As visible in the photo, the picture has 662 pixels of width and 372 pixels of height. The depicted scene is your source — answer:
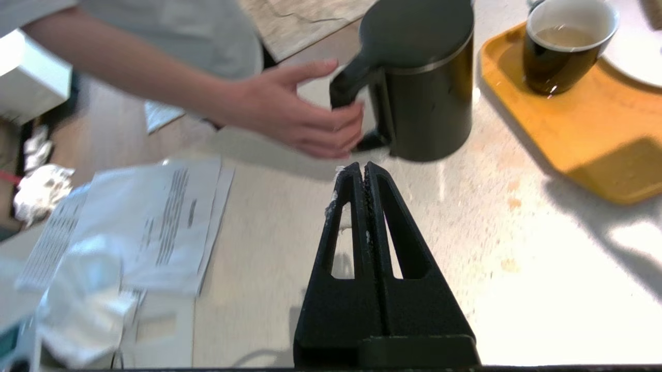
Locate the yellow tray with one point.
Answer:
(594, 134)

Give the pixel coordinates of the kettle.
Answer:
[421,77]

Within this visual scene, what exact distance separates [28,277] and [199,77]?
0.560 m

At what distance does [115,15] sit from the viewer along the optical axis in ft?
1.734

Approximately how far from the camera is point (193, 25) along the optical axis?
61.0 cm

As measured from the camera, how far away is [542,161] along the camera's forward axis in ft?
1.437

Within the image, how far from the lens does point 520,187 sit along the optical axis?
43.2 cm

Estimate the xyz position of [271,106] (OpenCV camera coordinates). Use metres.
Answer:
(-0.065, -0.091, 0.361)

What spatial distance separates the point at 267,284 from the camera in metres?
0.482

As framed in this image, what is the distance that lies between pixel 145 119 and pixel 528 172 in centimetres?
223.3

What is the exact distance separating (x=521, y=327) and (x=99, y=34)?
59.8cm

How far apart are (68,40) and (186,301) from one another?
379 millimetres

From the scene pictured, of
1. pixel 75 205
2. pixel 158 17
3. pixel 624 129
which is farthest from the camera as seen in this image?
pixel 75 205

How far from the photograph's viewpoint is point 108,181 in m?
0.663

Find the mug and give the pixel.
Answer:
[566, 44]

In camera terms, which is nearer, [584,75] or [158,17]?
[584,75]

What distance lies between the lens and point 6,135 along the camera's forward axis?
2.212 m

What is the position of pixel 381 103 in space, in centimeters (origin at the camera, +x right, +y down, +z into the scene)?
(5.8, -10.1, 38.9)

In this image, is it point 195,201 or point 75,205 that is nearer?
point 195,201

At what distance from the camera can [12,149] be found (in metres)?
2.191
